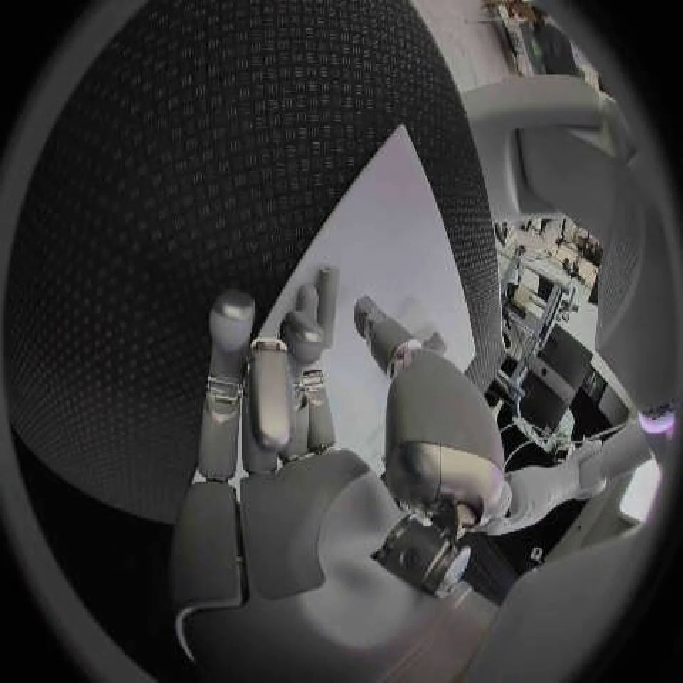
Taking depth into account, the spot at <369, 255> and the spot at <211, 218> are 4 in apart.
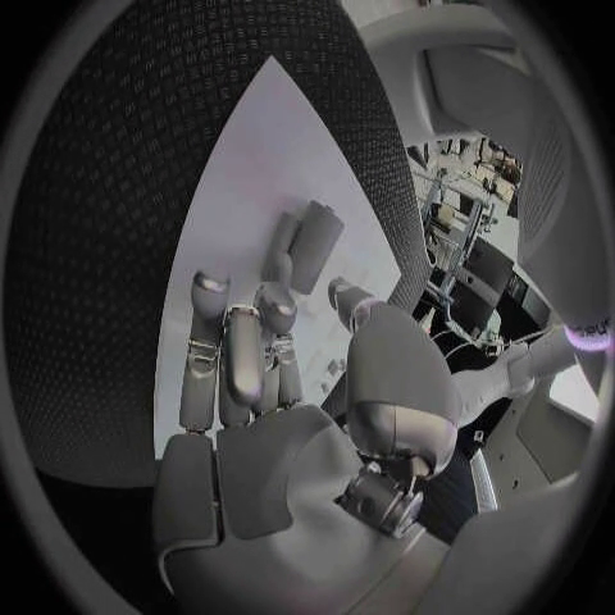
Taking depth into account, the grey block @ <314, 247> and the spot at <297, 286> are 1 in apart.
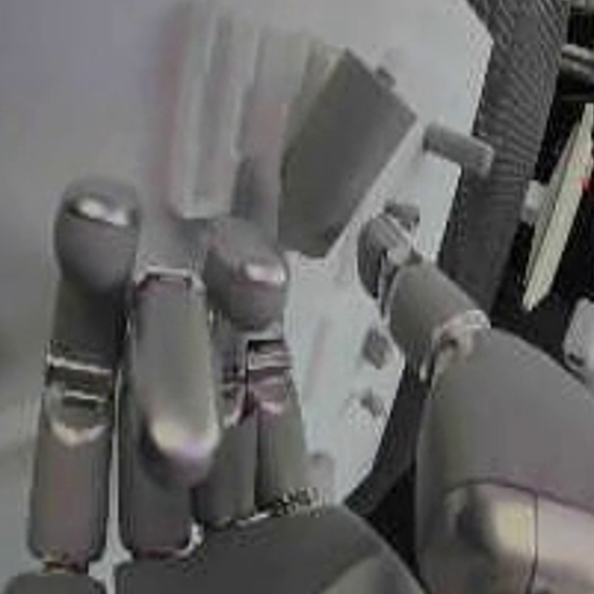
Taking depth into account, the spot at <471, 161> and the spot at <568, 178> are 49 in apart.
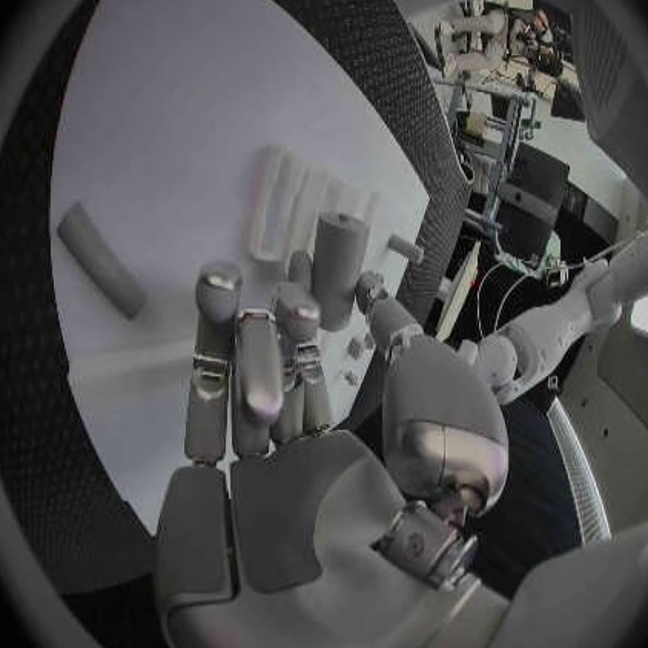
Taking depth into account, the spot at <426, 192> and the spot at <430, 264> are 7 in apart.
